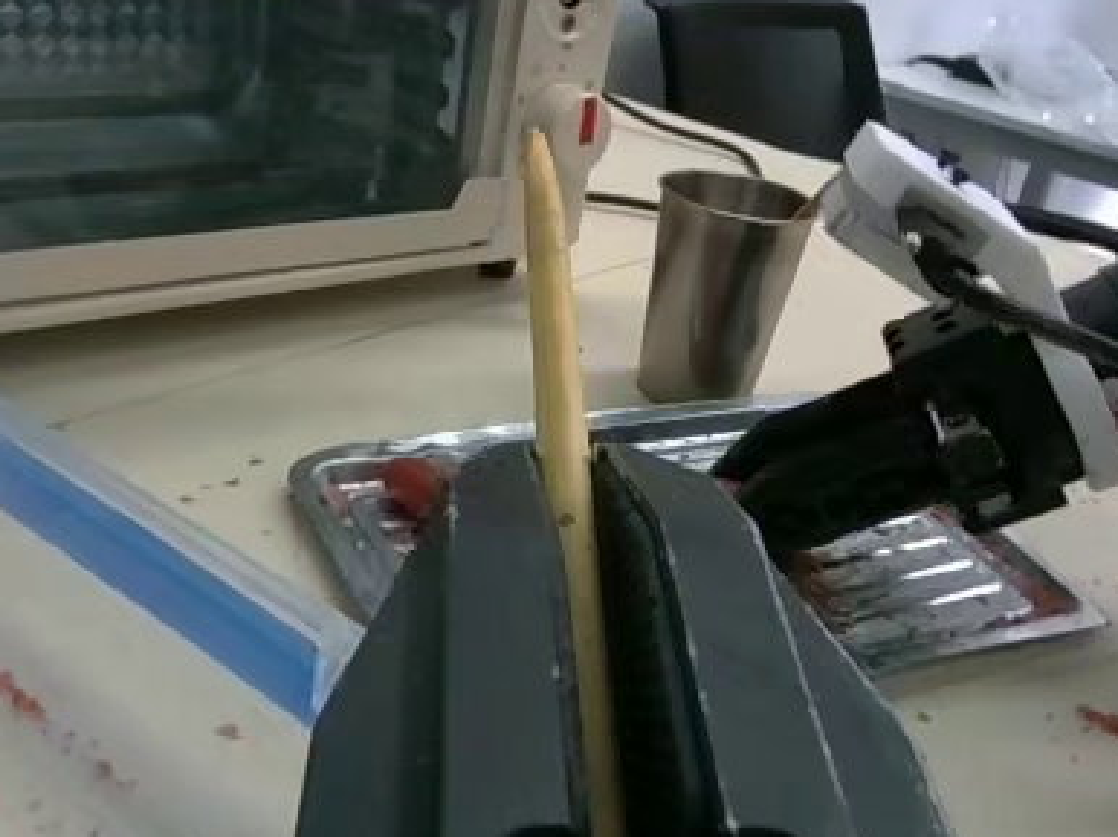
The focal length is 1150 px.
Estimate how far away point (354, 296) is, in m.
0.504
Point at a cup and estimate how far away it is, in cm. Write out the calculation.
Position in the image: (734, 230)
Edges: (652, 281), (787, 298)
Span in the image = sqrt((787 - 652)^2 + (298 - 281)^2) = 136 px
Actual span ≈ 5.4 cm
Depth = focal length * actual span / span in the image = 1150 * 5.4 / 136 = 45.7 cm
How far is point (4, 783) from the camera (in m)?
0.240
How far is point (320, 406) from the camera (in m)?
0.412
